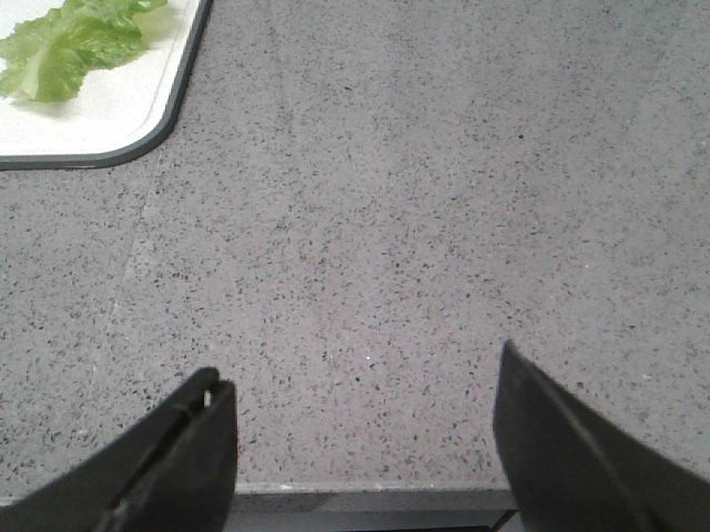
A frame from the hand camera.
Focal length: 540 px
By how much should the gripper move forward to bring its tips level with the lettuce located at (72,39), in m? Around 0.336 metres to go.
L/R offset to the lettuce located at (72,39) from the tips, in m? Roughly 0.211 metres to the left for the lettuce located at (72,39).
What up/down adjustment of the end effector, in its own frame, centers it on the lettuce located at (72,39), in m? Roughly 0.076 metres up.
